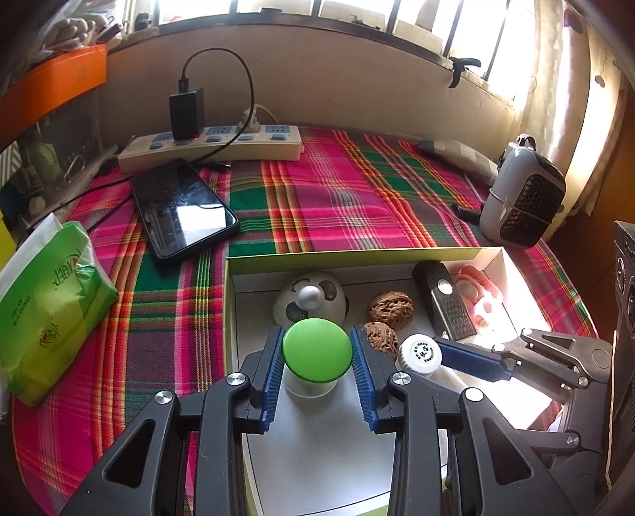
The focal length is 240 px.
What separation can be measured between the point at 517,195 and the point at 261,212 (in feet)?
0.897

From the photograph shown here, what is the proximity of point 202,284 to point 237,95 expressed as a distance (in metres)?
0.357

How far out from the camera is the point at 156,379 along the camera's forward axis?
11.0 cm

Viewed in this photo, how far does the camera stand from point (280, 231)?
0.199m

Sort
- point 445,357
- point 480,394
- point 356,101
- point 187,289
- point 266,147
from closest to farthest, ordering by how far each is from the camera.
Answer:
1. point 480,394
2. point 445,357
3. point 187,289
4. point 266,147
5. point 356,101

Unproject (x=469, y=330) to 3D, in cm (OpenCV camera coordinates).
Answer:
(10.3, 4.1, 13.9)

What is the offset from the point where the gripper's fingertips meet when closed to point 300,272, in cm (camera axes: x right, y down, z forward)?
(-1.0, -3.4, 1.9)

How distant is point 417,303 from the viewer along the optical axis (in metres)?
0.171

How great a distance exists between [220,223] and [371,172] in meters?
0.214

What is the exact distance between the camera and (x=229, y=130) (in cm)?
27.9

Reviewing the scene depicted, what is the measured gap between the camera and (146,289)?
5.69 inches

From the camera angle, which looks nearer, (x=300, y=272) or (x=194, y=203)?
(x=300, y=272)

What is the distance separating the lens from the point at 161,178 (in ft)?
0.702

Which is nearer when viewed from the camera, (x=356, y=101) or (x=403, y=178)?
(x=403, y=178)

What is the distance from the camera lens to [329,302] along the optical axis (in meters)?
0.141

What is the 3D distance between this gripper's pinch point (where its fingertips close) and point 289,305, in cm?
2.2

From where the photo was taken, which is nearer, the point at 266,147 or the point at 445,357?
the point at 445,357

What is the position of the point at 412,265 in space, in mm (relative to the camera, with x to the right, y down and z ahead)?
(71, -3, 171)

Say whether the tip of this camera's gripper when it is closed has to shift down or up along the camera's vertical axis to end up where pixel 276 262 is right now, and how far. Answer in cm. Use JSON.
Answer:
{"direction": "up", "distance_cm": 3.9}

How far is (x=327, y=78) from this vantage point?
0.334m

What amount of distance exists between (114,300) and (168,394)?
118 millimetres

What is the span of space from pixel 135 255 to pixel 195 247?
58mm

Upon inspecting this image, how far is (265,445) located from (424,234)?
229mm

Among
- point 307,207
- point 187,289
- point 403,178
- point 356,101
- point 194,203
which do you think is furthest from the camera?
point 356,101

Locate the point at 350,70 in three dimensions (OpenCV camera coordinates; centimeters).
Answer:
(5.9, -35.6, 32.5)

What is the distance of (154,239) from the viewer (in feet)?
0.534

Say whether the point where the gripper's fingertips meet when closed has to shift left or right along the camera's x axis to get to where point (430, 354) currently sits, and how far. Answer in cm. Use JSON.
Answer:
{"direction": "right", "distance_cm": 6.7}
